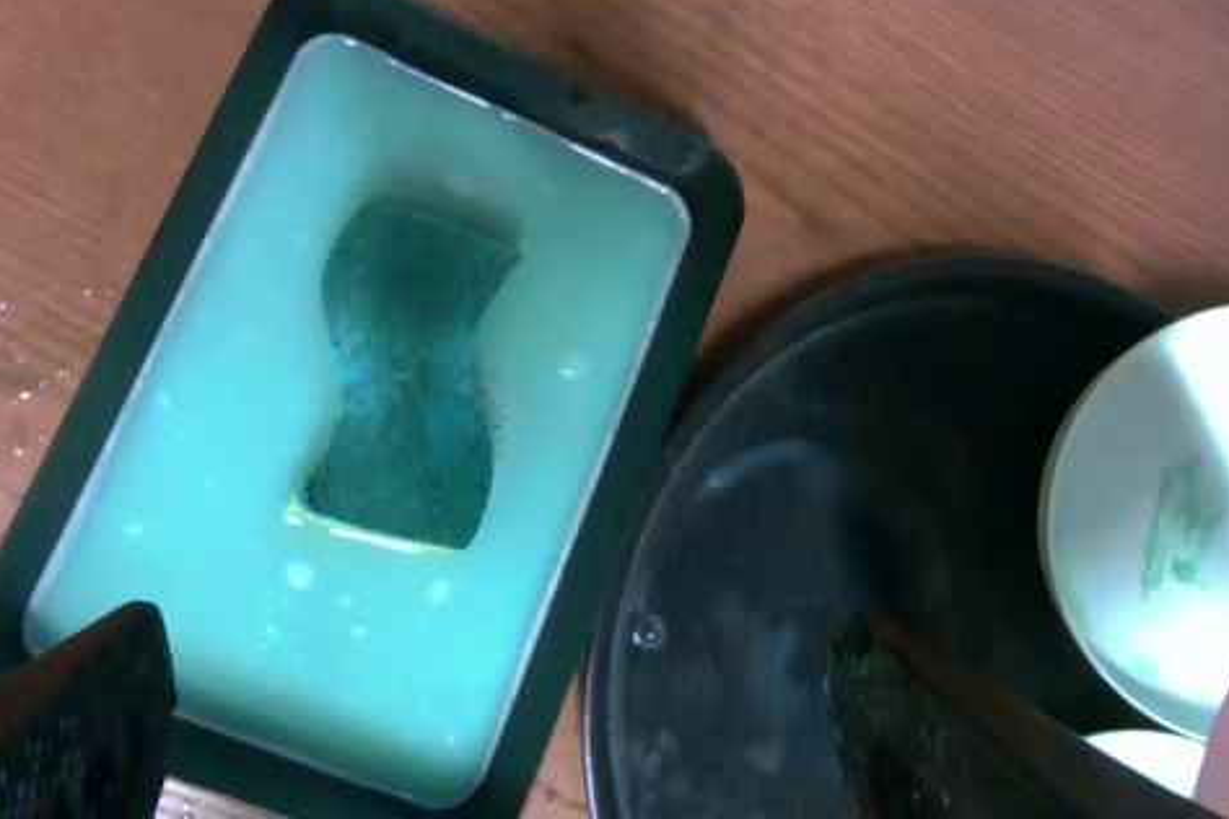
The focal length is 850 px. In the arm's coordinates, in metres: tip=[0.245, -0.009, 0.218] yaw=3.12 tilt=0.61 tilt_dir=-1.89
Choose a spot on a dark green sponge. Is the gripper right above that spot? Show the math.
Dark green sponge: pixel (418, 265)
Going straight down, the gripper lands at: (379, 521)
Gap right in the picture ≈ 0.012 m
Gap up in the picture ≈ 0.090 m
Picture right, in the arm's axes = (cos(yaw), sin(yaw)) = (cos(3.12), sin(3.12)) = (-1.000, 0.022)
Picture up, in the arm's axes = (-sin(yaw), cos(yaw)) = (-0.022, -1.000)
Move = gap right × picture right + gap up × picture up = 0.012 × (-1.000, 0.022) + 0.090 × (-0.022, -1.000) = (-0.014, -0.090) m
New position = tip + move = (0.245, -0.009) + (-0.014, -0.090) = (0.231, -0.099) m
Length of the move = √((-0.014)² + (-0.090)²) = 0.091 m
Lined up (within 0.02 m)? 0.091 ≥ 0.02, so no
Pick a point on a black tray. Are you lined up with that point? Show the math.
Black tray: pixel (854, 457)
Going straight down, the gripper lands at: (379, 521)
Gap right in the picture ≈ 0.198 m
Gap up in the picture ≈ 0.022 m
Picture right, in the arm's axes = (cos(yaw), sin(yaw)) = (cos(3.12), sin(3.12)) = (-1.000, 0.022)
Picture up, in the arm's axes = (-sin(yaw), cos(yaw)) = (-0.022, -1.000)
Move = gap right × picture right + gap up × picture up = 0.198 × (-1.000, 0.022) + 0.022 × (-0.022, -1.000) = (-0.198, -0.018) m
New position = tip + move = (0.245, -0.009) + (-0.198, -0.018) = (0.047, -0.027) m
Length of the move = √((-0.198)² + (-0.018)²) = 0.199 m
Lined up (within 0.02 m)? 0.199 ≥ 0.02, so no
